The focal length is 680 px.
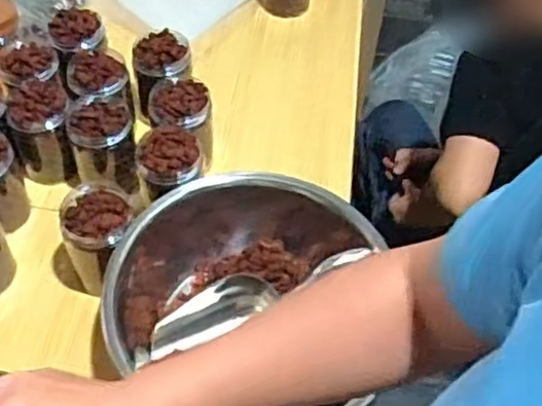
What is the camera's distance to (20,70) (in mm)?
839

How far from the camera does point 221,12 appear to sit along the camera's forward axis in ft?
3.677

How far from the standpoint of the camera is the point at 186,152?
0.774m

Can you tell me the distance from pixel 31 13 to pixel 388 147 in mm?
776

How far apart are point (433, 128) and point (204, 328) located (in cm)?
91.8

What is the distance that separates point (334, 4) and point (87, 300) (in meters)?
0.619

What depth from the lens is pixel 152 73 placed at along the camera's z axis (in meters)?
0.859

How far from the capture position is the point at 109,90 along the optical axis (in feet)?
2.742

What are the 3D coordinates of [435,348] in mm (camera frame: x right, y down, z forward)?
(105, 93, 465)

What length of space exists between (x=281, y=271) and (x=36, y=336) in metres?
0.281

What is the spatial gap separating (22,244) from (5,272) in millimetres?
70

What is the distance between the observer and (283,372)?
0.459 meters

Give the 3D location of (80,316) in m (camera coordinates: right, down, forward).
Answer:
(-0.217, 0.127, 0.773)

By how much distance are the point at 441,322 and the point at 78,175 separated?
0.544m

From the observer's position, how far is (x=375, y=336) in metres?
0.455

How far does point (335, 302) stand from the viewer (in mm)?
468

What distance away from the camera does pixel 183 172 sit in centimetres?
76.1

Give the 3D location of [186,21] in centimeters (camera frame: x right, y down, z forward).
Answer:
(-14.4, -31.0, 112.6)

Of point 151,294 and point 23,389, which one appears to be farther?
point 151,294
